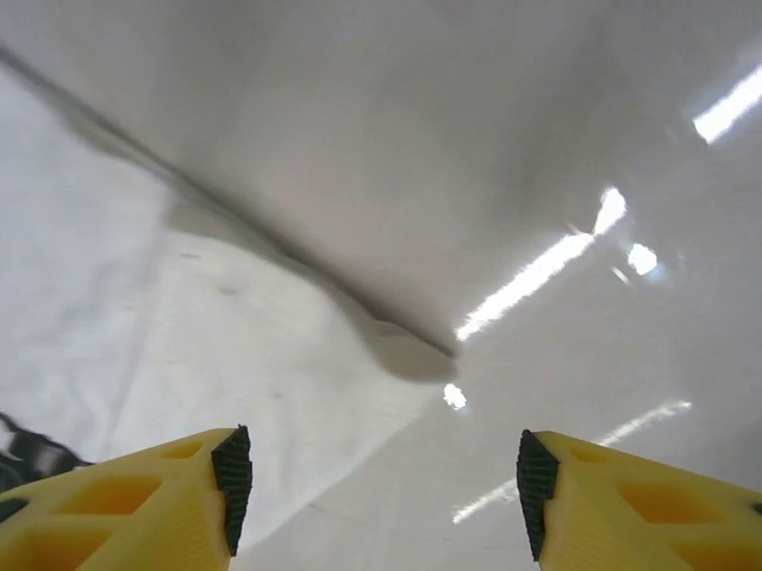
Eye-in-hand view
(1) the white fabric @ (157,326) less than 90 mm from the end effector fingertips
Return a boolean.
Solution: False
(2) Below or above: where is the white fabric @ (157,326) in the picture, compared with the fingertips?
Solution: Above
